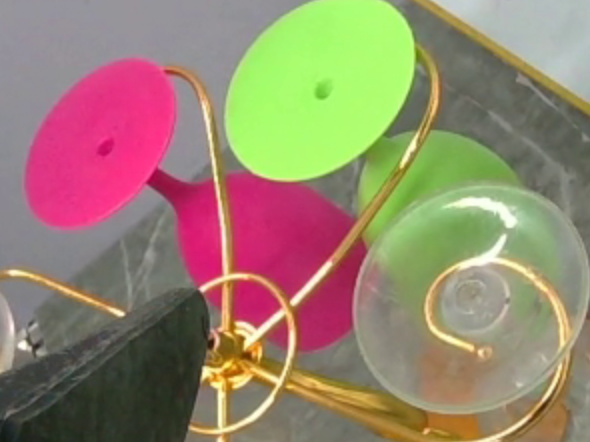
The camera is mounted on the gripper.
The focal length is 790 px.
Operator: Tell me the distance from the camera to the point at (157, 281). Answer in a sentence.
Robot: The distance between the lens and the point at (157, 281) is 75.8 cm.
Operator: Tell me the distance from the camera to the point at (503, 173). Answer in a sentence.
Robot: The distance between the lens and the point at (503, 173) is 35.0 cm.
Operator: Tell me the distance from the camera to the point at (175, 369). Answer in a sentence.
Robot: The distance between the lens and the point at (175, 369) is 13.9 cm.
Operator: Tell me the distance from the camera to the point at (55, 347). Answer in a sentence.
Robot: The distance between the lens and the point at (55, 347) is 78.9 cm.
